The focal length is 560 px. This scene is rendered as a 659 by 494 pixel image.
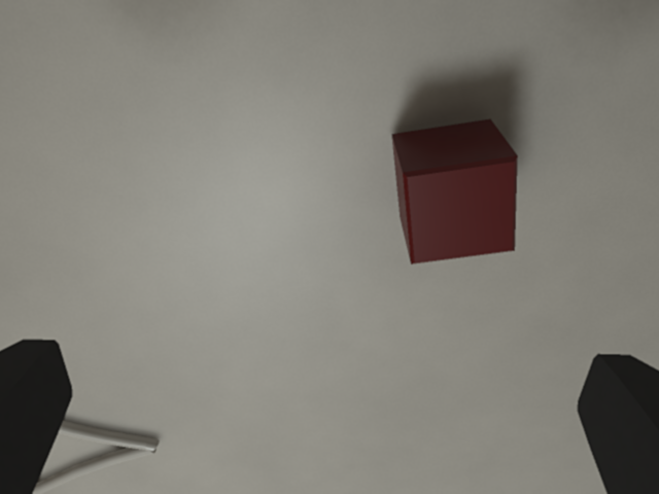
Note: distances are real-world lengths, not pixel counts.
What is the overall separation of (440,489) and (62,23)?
0.24 meters

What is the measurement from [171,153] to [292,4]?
0.06 m

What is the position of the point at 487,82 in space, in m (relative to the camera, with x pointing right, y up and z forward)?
(0.045, 0.047, 0.160)

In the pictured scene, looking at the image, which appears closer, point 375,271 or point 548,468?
point 375,271

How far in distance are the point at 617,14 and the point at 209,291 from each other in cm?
15.0

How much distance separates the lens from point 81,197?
17.8cm

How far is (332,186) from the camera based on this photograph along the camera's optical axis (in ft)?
0.58

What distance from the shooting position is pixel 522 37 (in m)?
0.15

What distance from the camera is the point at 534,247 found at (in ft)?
0.62

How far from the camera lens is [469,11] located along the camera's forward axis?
14.9cm

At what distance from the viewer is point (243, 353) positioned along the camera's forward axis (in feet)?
0.70

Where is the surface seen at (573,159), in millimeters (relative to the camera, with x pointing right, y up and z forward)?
(74, 27, 173)

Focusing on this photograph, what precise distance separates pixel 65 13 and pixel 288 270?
101 millimetres

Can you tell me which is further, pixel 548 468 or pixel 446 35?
pixel 548 468

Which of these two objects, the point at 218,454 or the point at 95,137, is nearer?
the point at 95,137

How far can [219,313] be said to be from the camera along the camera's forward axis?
8.03 inches

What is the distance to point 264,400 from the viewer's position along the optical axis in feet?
0.75
